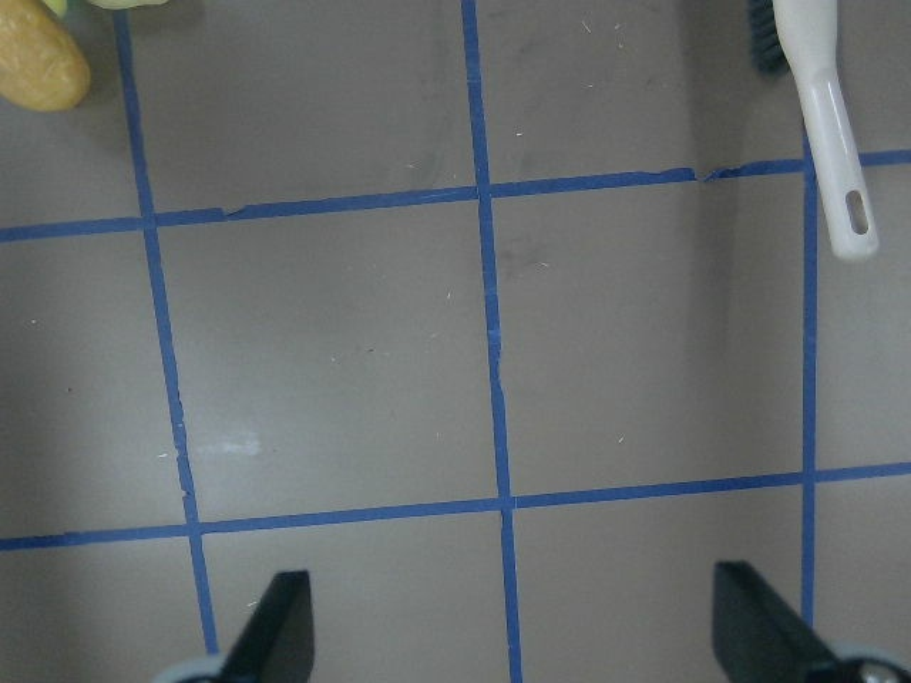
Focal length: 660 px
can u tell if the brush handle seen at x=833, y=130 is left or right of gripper Right.
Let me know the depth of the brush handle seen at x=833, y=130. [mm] ~404 mm.
